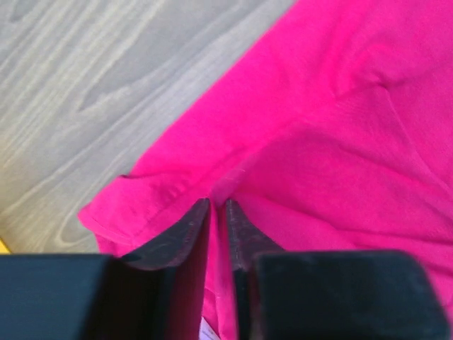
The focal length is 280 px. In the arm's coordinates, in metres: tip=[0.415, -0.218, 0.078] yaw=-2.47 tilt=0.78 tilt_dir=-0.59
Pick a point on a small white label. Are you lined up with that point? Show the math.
Small white label: at (207, 329)
Where the gripper would land, going straight down: (217, 204)
Error right in the picture ≈ -0.029 m
Error up in the picture ≈ -0.123 m
Picture right, in the arm's axes = (cos(yaw), sin(yaw)) = (cos(-2.47), sin(-2.47)) = (-0.783, -0.622)
Picture up, in the arm's axes = (-sin(yaw), cos(yaw)) = (0.622, -0.783)
Move = error right × picture right + error up × picture up = -0.029 × (-0.783, -0.622) + (-0.123) × (0.622, -0.783) = (-0.054, 0.114) m
Target = tip + move = (0.415, -0.218) + (-0.054, 0.114) = (0.361, -0.104) m
Length of the move = √((-0.054)² + 0.114²) = 0.126 m
Lined up (within 0.02 m)? 0.126 ≥ 0.02, so no
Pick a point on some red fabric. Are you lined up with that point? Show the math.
Red fabric: at (324, 131)
Where the gripper would land, going straight down: (217, 204)
Error right in the picture ≈ 0.055 m
Error up in the picture ≈ 0.039 m
Picture right, in the arm's axes = (cos(yaw), sin(yaw)) = (cos(-2.47), sin(-2.47)) = (-0.783, -0.622)
Picture up, in the arm's axes = (-sin(yaw), cos(yaw)) = (0.622, -0.783)
Move = error right × picture right + error up × picture up = 0.055 × (-0.783, -0.622) + 0.039 × (0.622, -0.783) = (-0.019, -0.065) m
Target = tip + move = (0.415, -0.218) + (-0.019, -0.065) = (0.396, -0.283) m
Length of the move = √((-0.019)² + (-0.065)²) = 0.068 m
Lined up (within 0.02 m)? 0.068 ≥ 0.02, so no
